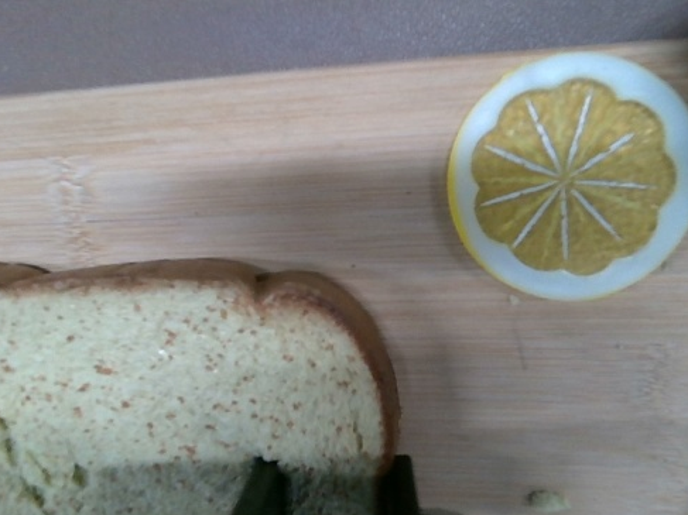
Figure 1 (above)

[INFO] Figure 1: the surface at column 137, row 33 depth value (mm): 156
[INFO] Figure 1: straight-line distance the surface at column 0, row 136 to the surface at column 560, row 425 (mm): 176
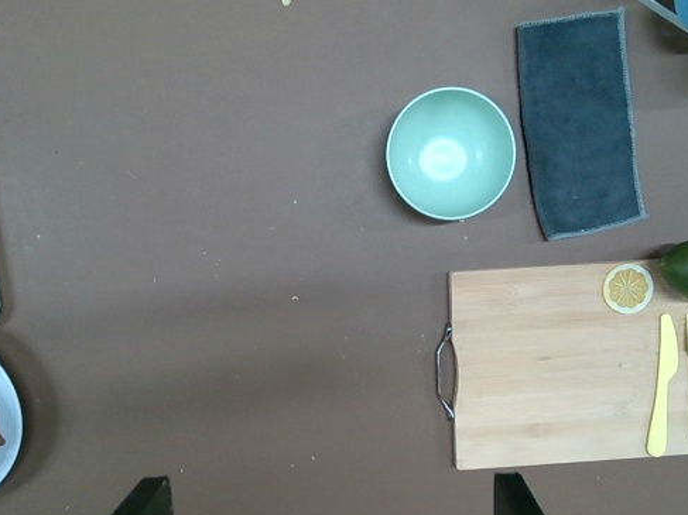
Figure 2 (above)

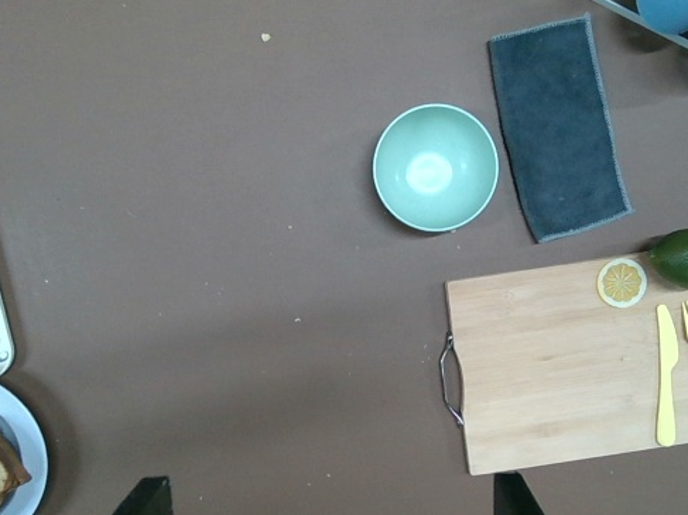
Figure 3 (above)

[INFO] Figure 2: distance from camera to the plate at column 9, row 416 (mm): 615
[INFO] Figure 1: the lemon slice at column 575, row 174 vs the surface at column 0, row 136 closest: lemon slice at column 575, row 174
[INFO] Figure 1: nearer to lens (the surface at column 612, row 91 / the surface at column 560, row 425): surface at column 612, row 91
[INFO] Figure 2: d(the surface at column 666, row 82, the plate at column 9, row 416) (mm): 826
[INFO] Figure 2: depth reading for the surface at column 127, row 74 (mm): 611
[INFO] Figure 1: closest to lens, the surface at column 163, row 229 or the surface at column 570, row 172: surface at column 570, row 172
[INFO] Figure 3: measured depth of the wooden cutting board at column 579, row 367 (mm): 628
